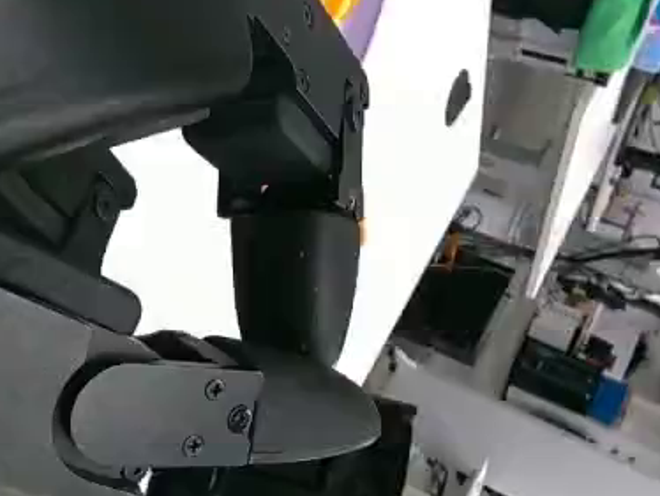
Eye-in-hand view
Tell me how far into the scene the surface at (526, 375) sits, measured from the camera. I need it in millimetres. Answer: about 4069 millimetres
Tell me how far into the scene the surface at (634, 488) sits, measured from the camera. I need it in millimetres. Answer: about 3053 millimetres
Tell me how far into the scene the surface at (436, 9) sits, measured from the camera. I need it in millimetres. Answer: about 578 millimetres
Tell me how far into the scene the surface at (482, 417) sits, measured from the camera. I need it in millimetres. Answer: about 3331 millimetres
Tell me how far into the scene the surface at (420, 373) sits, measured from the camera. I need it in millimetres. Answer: about 3494 millimetres
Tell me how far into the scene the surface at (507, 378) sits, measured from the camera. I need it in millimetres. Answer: about 3972 millimetres
